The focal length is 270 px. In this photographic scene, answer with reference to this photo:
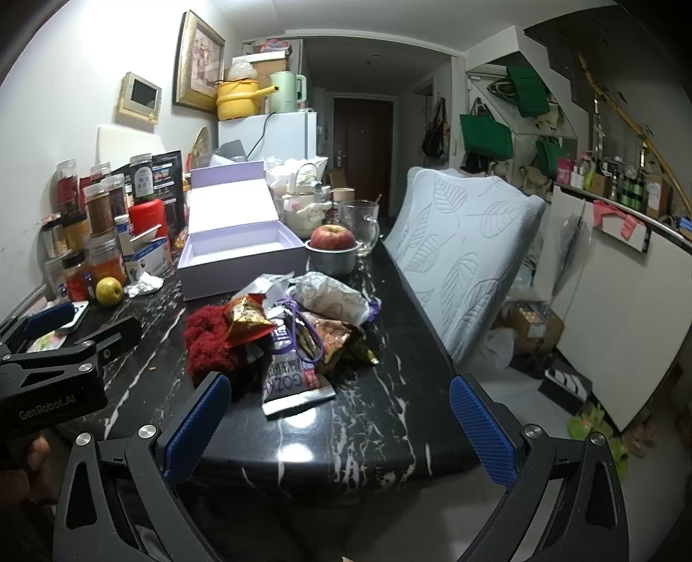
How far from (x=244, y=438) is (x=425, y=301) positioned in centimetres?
46.8

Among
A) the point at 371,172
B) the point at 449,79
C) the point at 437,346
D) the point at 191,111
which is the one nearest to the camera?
the point at 437,346

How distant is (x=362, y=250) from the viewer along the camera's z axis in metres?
0.56

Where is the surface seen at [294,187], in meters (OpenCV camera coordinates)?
(-0.110, -0.256, 0.593)

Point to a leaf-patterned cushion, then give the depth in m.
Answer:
(463, 251), 0.493 m

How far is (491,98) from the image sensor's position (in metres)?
1.49

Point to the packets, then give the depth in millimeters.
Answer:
(303,333), 261 millimeters

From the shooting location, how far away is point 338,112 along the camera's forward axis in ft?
10.84

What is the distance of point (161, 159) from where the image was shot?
20.67 inches

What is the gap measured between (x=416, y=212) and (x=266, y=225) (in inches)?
15.55

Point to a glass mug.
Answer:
[361,225]

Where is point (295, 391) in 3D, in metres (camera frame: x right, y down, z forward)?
(-0.041, 0.088, 0.231)

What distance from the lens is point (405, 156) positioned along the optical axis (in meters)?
3.33

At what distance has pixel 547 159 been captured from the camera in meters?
1.55

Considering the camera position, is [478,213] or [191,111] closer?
[478,213]

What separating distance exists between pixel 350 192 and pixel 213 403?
1044 millimetres

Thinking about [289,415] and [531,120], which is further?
[531,120]

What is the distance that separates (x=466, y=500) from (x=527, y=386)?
2.514 ft

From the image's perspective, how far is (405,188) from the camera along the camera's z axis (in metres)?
3.53

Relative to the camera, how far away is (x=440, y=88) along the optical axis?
5.944 ft
